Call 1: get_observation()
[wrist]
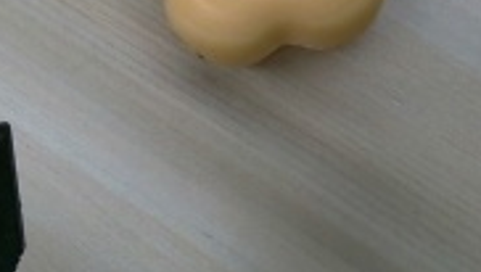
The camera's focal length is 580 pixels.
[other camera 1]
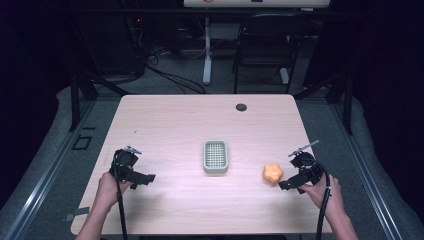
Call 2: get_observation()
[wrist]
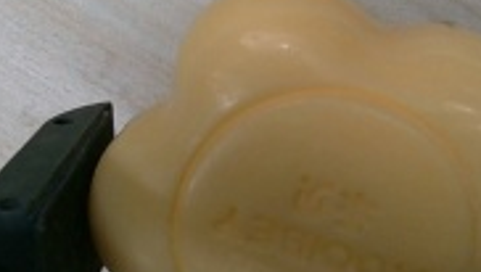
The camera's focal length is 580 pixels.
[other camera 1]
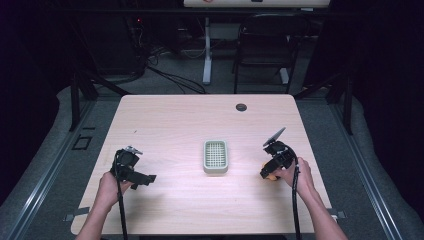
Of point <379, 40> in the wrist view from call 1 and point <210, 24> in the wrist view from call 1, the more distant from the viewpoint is point <379, 40> in the wrist view from call 1.
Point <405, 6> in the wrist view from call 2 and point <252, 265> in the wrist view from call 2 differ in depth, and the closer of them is point <252, 265> in the wrist view from call 2.
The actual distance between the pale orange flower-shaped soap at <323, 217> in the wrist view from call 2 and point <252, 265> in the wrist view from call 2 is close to 0.4 in.
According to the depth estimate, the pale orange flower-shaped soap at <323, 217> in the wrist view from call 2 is 2.8 in from the camera.
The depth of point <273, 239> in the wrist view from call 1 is 6.2 in.
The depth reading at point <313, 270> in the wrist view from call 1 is 6.2 in.
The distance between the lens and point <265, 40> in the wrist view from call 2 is 2.8 in.
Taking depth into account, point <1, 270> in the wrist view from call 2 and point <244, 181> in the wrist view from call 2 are 1.2 in apart.
